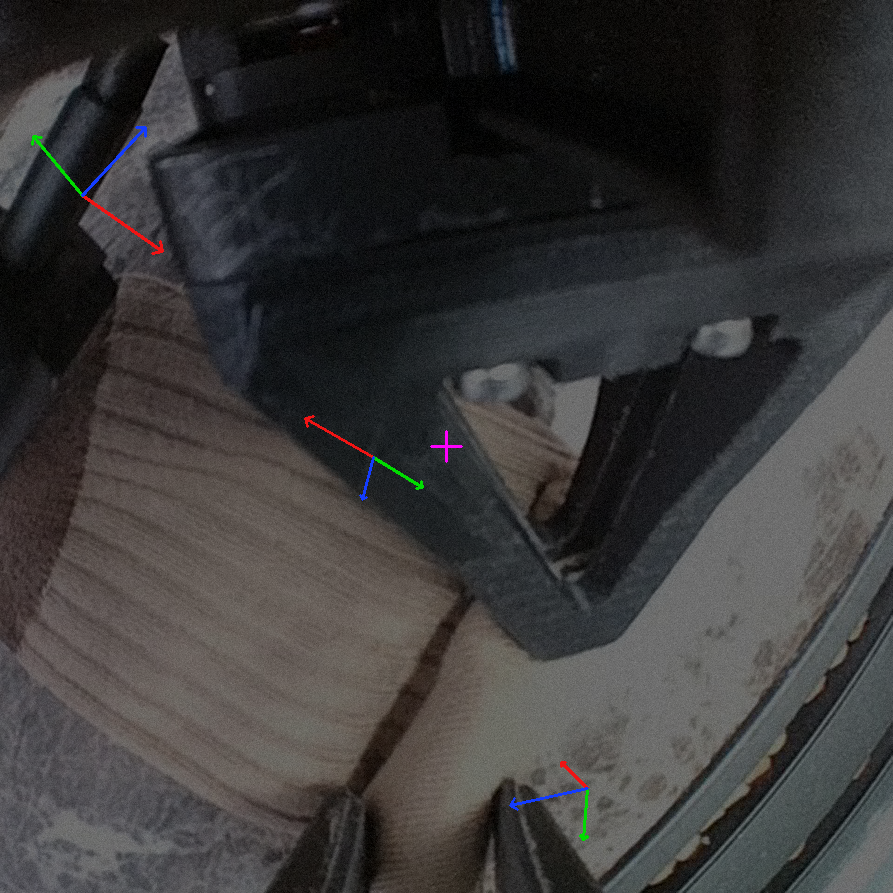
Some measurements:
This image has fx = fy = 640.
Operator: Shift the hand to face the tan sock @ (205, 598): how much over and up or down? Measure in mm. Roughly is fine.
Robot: Left: 36 mm and up: 22 mm
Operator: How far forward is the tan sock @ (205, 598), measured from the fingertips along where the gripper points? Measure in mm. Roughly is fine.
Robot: 19 mm
